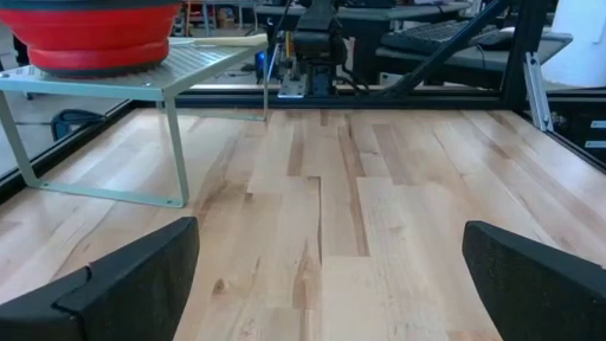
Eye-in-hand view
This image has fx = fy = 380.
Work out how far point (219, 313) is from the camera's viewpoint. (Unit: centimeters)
approx. 33.7 centimeters
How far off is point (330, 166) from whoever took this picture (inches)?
approx. 21.8 inches
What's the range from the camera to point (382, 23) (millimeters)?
approx. 1078 millimeters
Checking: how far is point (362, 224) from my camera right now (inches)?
approx. 17.6 inches
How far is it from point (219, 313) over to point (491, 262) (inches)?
approx. 11.4 inches
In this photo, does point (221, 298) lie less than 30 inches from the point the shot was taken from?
yes
